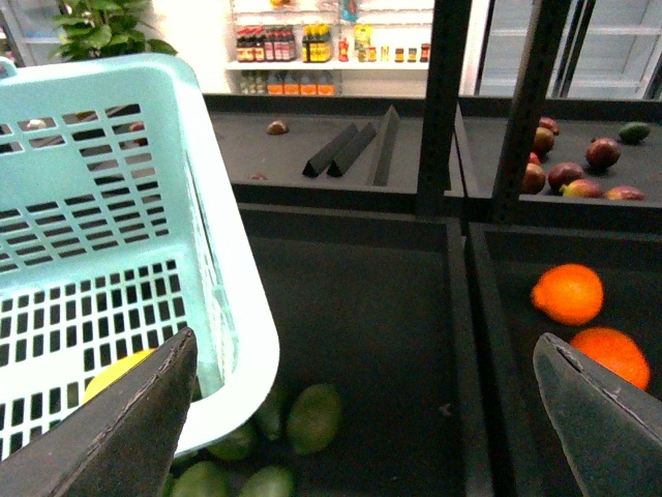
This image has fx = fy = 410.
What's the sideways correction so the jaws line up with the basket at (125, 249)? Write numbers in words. Left twenty-two centimetres.
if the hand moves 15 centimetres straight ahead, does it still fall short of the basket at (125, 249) Yes.
